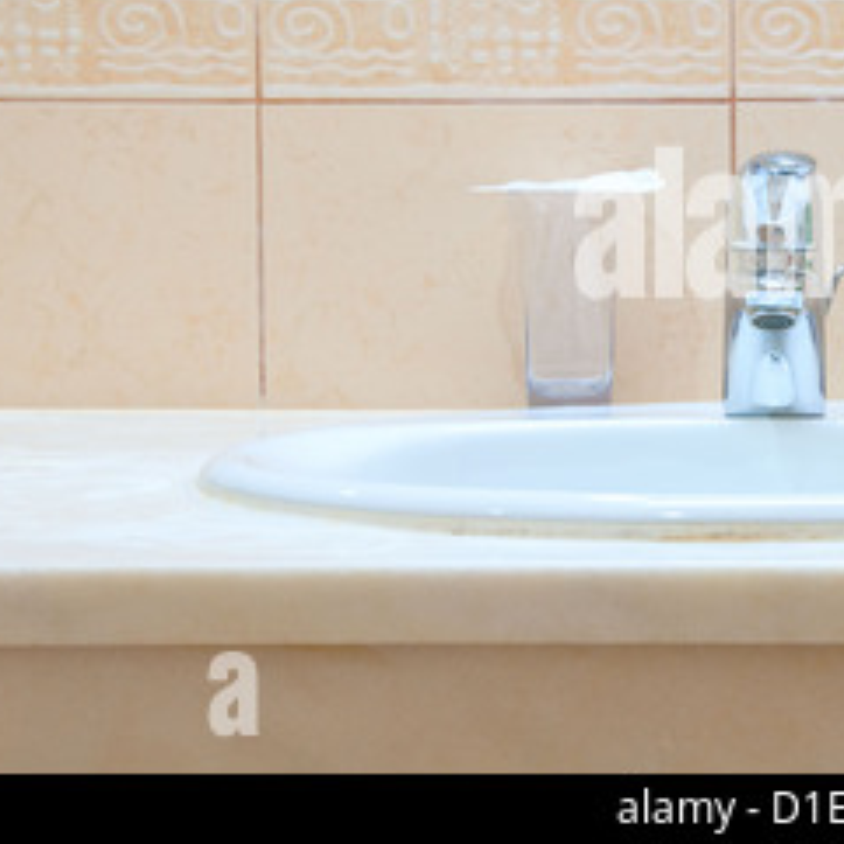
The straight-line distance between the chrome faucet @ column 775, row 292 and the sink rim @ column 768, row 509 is 0.3 m.
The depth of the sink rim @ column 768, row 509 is 1.0 m.
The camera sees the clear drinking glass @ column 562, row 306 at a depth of 1.3 m.
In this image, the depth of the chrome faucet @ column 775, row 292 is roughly 1.2 m.
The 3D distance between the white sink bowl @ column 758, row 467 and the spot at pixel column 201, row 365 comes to 0.3 m.
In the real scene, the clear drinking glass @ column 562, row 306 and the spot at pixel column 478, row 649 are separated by 0.4 m, point to point.
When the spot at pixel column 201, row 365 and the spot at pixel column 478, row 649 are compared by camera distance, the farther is the spot at pixel column 201, row 365.
